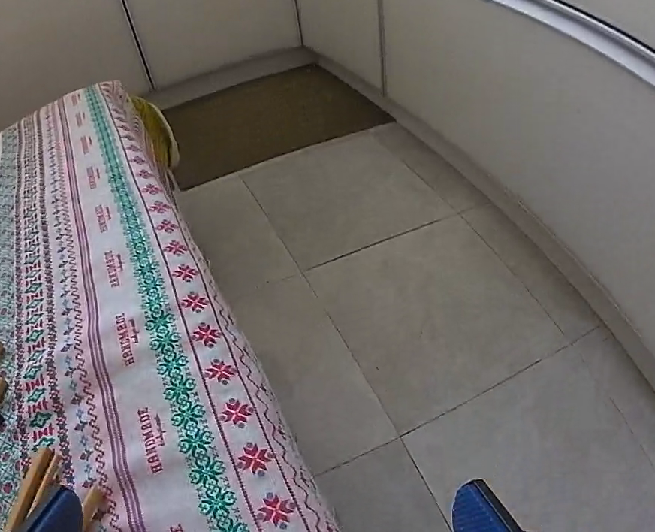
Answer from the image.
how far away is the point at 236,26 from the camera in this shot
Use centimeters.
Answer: 103 centimeters.
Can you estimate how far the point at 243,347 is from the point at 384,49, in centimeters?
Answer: 74 centimeters.
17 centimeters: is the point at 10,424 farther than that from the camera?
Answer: Yep.
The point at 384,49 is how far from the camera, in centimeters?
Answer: 83 centimeters.
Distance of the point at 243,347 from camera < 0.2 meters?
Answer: Nope.
